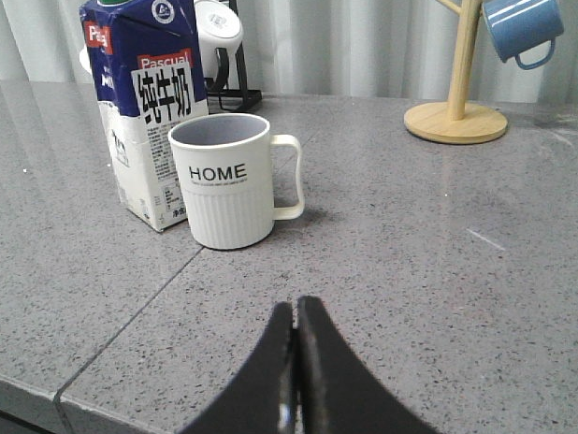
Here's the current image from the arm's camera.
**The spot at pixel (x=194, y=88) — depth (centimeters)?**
Looks like 39.3 cm.

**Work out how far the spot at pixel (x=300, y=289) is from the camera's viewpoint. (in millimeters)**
Roughly 345 mm.

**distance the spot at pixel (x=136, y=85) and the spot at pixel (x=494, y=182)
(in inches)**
Estimated: 13.9 in.

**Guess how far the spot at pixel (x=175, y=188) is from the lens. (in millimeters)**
It's about 417 mm away.

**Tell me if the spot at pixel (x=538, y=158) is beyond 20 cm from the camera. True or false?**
true

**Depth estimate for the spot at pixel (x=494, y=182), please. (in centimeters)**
The depth is 47.1 cm.

